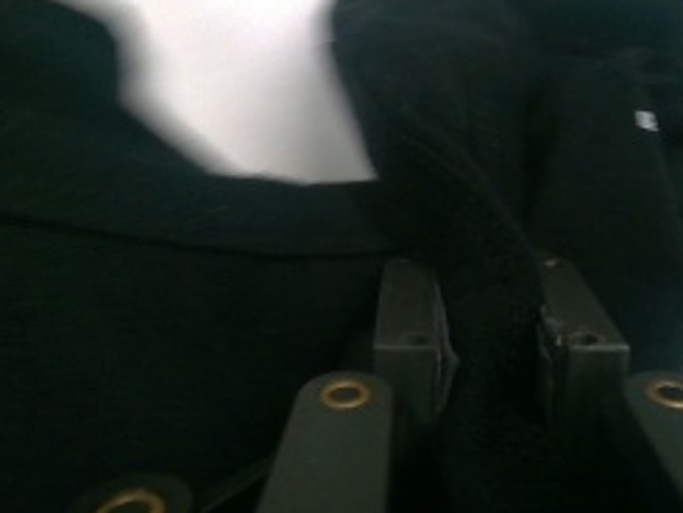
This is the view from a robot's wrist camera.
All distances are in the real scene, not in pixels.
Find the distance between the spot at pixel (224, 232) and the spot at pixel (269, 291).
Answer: approx 2.0 cm
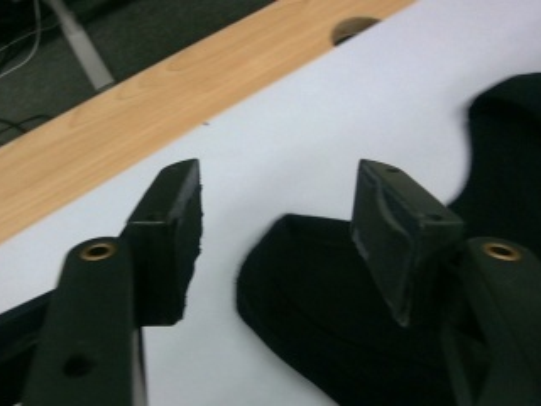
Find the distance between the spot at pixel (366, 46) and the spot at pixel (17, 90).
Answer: approx 142.3 cm
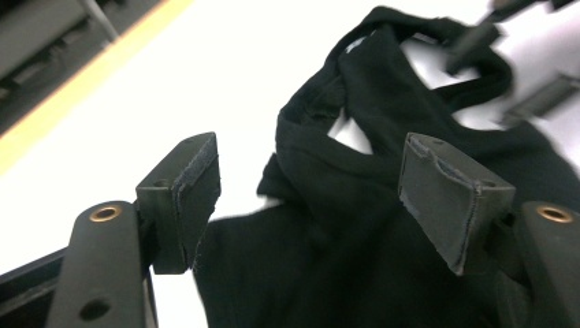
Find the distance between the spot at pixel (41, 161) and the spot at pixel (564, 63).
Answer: approx 45.2 cm
